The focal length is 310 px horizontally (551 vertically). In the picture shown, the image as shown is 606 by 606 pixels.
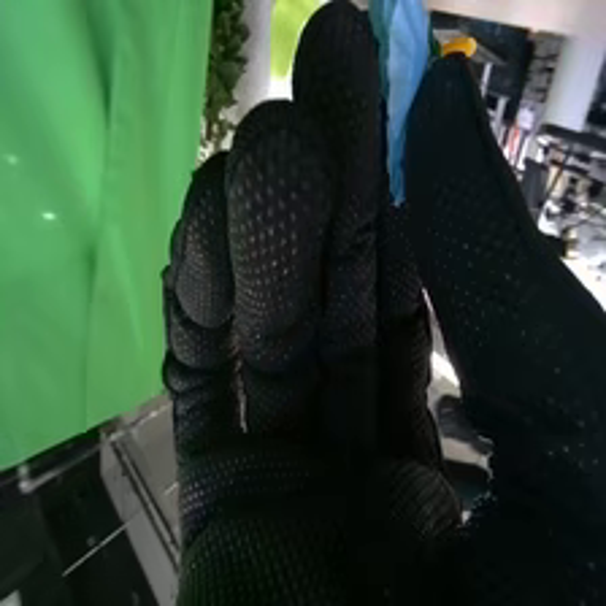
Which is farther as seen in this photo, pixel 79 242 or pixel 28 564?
pixel 28 564

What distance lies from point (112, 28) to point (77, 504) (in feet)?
7.540

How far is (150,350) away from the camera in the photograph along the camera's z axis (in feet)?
4.437

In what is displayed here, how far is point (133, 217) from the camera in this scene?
1.173 meters

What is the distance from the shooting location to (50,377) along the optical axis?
1.097 meters

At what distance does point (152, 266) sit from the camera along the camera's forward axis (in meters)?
1.270

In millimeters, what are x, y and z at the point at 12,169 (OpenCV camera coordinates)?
(-859, -217, 888)

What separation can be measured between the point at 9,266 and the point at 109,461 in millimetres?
1922

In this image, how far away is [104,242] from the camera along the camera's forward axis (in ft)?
3.672

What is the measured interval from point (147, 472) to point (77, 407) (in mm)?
1431

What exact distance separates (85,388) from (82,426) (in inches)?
3.97

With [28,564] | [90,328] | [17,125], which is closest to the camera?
[17,125]

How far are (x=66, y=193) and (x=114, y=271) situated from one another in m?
0.223

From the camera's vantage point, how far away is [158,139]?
3.836ft

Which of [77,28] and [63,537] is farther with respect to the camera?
[63,537]

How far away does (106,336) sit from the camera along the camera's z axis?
47.38 inches

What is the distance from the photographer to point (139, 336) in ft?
4.271

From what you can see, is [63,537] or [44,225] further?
[63,537]

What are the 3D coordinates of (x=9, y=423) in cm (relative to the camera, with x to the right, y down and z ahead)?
(-101.6, 23.6, 104.1)

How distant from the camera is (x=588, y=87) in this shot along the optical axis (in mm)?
1370

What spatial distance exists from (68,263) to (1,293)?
17.5 cm

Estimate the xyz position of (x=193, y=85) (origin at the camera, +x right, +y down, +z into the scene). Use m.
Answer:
(-0.447, -0.483, 1.210)

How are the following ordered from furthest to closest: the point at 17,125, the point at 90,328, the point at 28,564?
1. the point at 28,564
2. the point at 90,328
3. the point at 17,125
